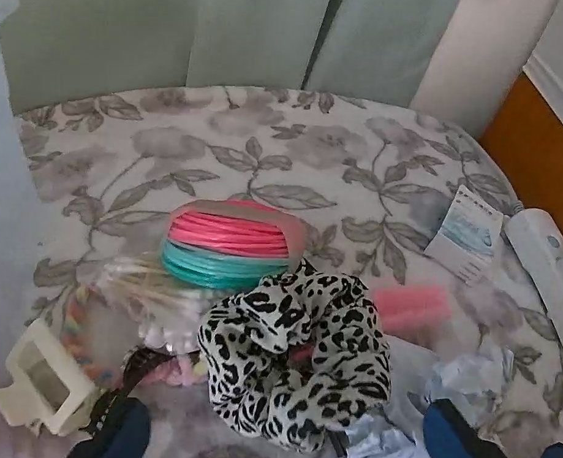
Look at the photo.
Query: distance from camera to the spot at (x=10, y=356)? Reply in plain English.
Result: In this image, the depth of the spot at (x=10, y=356) is roughly 14.7 centimeters.
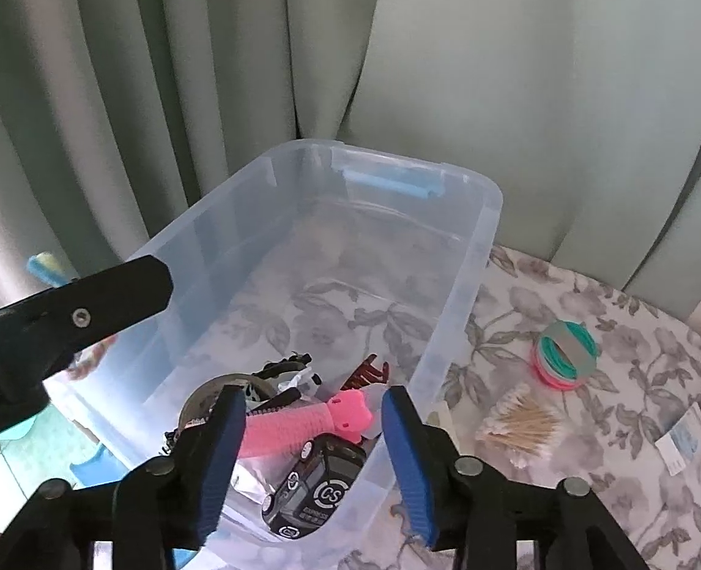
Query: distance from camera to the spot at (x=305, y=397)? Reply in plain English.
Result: In this image, the depth of the spot at (x=305, y=397) is roughly 21.4 centimeters.
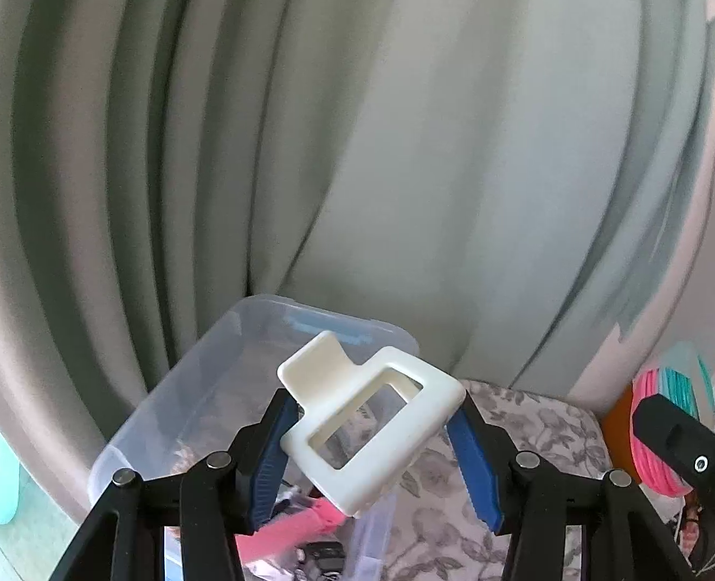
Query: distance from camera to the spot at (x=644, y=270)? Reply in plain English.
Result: In this image, the depth of the spot at (x=644, y=270) is roughly 33.2 centimeters.
